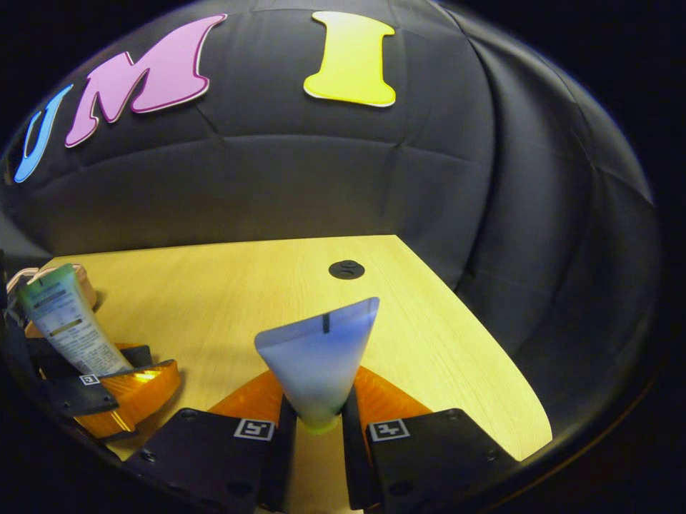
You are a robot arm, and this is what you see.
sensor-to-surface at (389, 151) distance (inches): 15
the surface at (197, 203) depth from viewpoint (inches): 14
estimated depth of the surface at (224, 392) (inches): 6
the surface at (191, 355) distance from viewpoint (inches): 7
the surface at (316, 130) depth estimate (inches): 13
